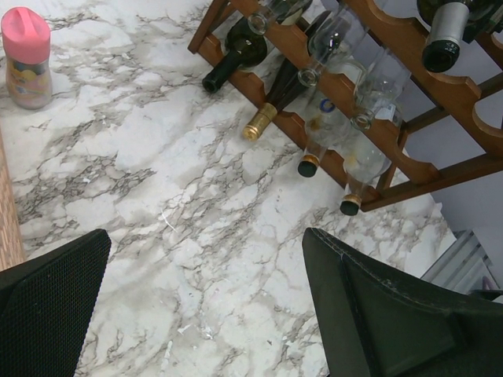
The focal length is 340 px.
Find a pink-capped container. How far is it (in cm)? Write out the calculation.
Pixel: (25, 29)
Opposite edges: (7, 59), (48, 56)
Size in pixels = √((48 − 7)² + (59 − 56)²) = 41 px
Physical size ≈ 4.0 cm
Distance = focal length × physical size / size in pixels = 340 × 4.0 / 41 = 33.2 cm
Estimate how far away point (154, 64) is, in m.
0.523
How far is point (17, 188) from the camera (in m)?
0.389
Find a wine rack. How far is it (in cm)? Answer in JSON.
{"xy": [453, 92], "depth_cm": 40.3}
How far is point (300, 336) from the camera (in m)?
0.496
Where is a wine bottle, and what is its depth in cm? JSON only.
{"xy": [247, 46], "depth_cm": 54.4}
